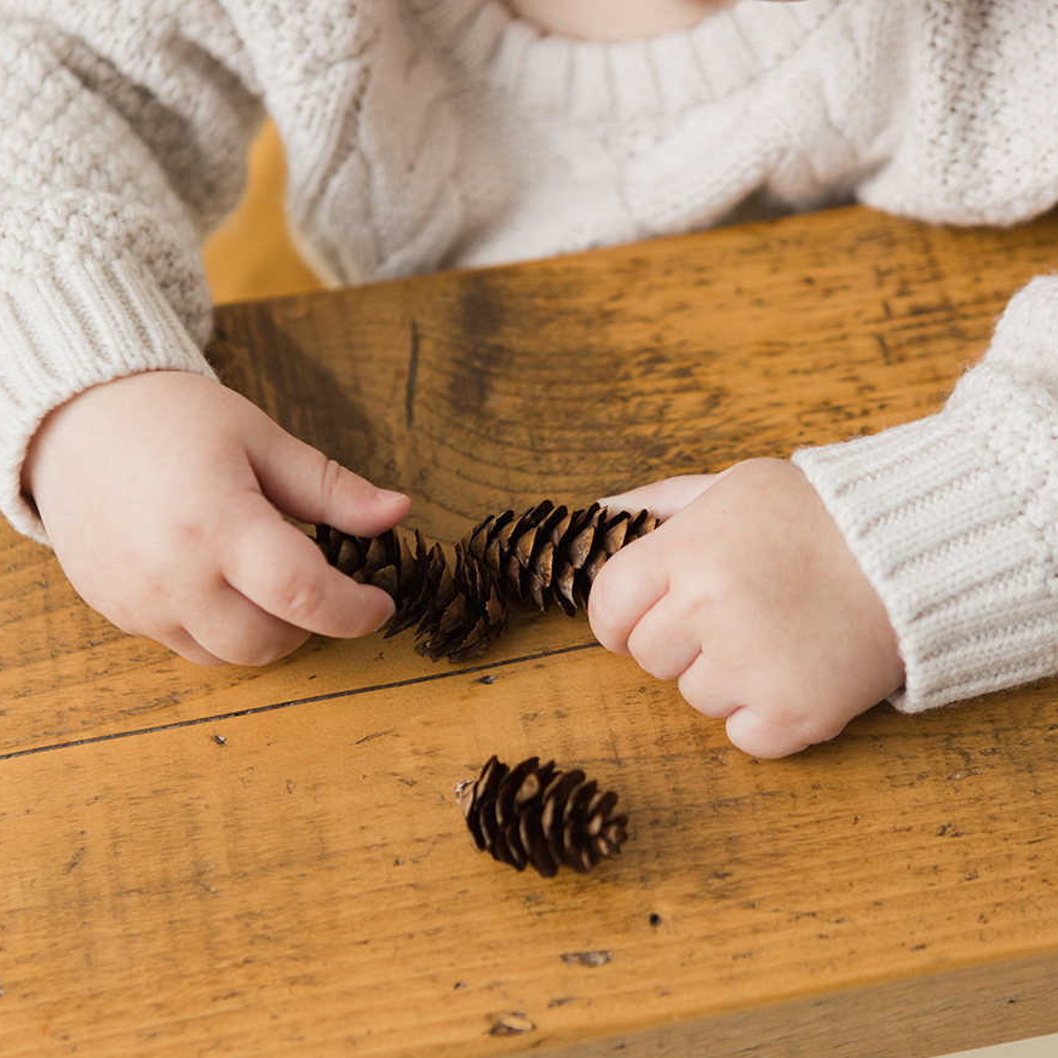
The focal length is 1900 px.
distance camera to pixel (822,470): 42.9 cm
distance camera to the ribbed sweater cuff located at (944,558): 42.0 cm
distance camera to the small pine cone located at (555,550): 44.2 cm
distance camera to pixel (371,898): 41.0 cm
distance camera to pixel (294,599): 42.6 cm
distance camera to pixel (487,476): 47.9 cm
